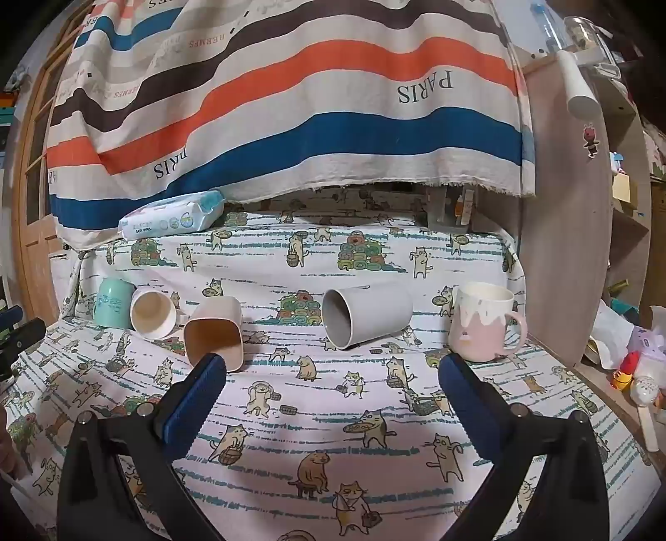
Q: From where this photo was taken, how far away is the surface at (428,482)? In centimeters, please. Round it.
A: 14 centimeters
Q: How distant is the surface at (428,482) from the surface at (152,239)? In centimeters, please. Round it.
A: 52 centimeters
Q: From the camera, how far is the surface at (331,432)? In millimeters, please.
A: 199 millimeters
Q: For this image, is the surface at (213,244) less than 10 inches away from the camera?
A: no
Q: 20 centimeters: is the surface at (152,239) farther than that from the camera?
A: yes
